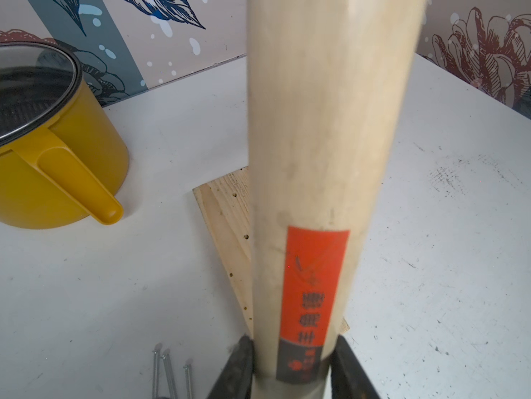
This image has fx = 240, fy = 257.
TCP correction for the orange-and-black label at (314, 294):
right 0.006 m, then up 0.040 m
